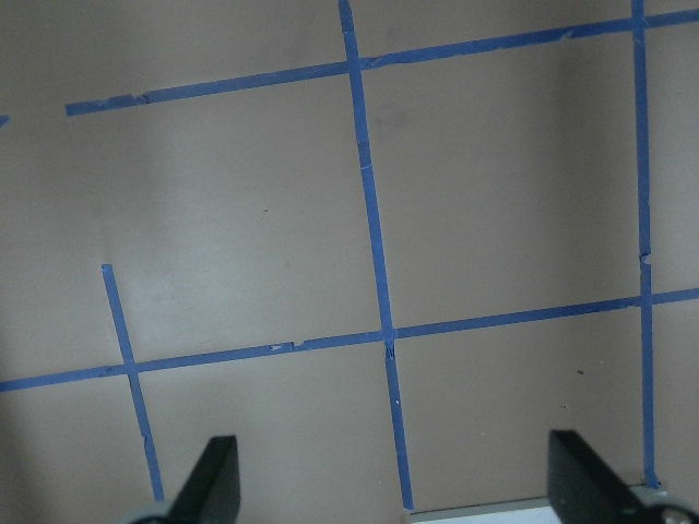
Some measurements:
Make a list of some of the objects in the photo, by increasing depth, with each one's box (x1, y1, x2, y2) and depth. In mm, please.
blue tape strip: [644, 9, 699, 28]; 417 mm
blue tape strip: [362, 19, 636, 70]; 421 mm
blue tape strip: [631, 0, 659, 488]; 431 mm
blue tape strip: [66, 62, 347, 117]; 432 mm
blue tape strip: [339, 0, 414, 510]; 438 mm
blue tape strip: [652, 288, 699, 305]; 465 mm
blue tape strip: [0, 365, 127, 392]; 485 mm

